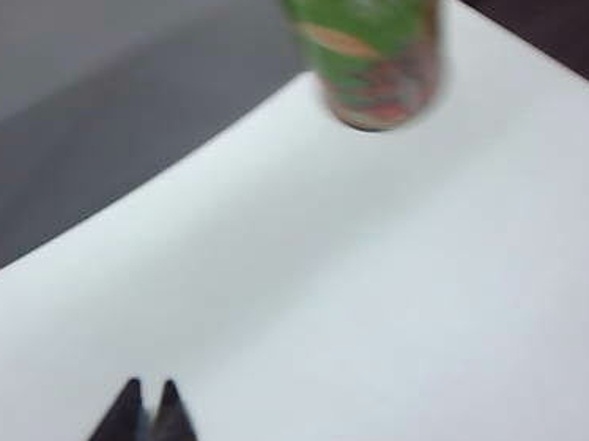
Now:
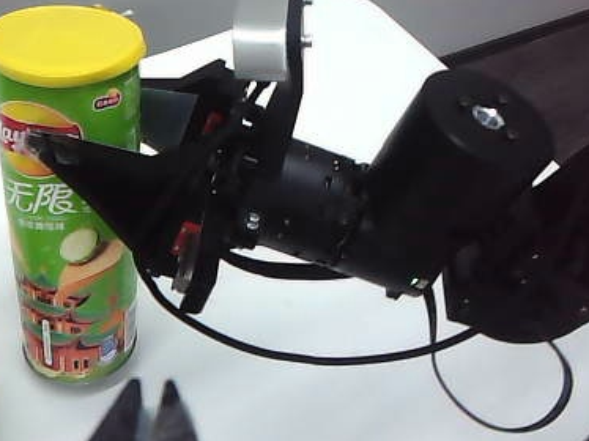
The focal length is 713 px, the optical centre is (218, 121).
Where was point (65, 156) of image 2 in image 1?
moved
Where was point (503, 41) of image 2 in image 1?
out of view
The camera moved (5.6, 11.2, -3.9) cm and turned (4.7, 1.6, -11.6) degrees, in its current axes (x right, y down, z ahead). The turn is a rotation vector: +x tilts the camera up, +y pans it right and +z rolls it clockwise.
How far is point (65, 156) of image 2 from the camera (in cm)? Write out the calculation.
Same point in image 1: it moved, so can't triangulate
Depth ≈ 27.9 cm
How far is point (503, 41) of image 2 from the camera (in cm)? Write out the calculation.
Same point in image 1: out of view, so can't triangulate
Depth ≈ 200.0 cm
